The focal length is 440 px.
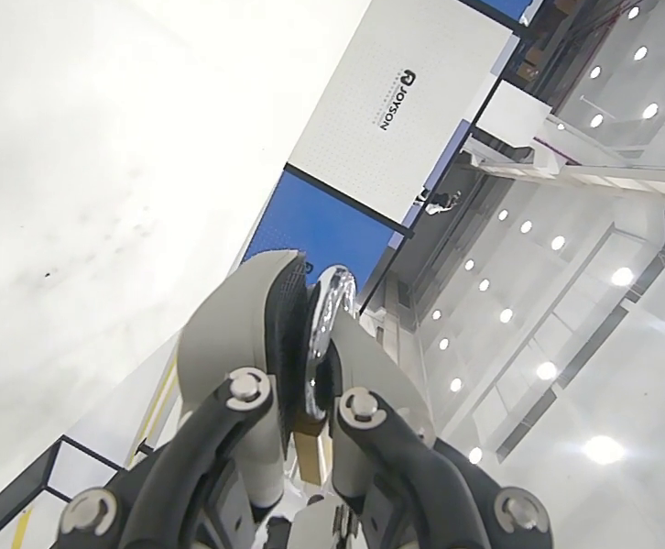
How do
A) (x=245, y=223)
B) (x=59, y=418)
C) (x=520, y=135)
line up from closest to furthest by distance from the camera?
(x=59, y=418)
(x=245, y=223)
(x=520, y=135)

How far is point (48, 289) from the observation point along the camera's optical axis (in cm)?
21.6

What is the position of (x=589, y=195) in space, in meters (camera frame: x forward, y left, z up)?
(8.915, -5.137, 1.572)

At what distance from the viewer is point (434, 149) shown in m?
3.057

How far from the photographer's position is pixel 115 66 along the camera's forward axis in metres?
0.179

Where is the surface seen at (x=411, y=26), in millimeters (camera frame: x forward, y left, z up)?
(2845, -501, 1572)

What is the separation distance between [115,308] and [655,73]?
10.731 meters

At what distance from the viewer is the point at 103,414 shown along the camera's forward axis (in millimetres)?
2774

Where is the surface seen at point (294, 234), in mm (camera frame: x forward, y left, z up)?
(3380, 291, 307)

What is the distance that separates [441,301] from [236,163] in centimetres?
1064.0

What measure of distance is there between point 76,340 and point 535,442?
29.141 feet

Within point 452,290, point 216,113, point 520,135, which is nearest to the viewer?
point 216,113

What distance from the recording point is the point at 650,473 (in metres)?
6.282

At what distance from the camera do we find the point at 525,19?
8.900 ft

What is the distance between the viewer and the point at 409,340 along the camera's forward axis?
1066.5 cm

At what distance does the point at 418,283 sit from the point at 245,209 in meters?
11.530

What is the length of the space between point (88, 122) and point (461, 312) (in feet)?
34.823

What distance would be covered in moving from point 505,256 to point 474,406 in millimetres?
3550

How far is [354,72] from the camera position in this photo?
2997 millimetres

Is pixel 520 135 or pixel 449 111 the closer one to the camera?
pixel 449 111

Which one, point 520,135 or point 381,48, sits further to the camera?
point 520,135

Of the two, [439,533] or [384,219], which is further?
[384,219]

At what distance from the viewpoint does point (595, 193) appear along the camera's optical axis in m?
8.784
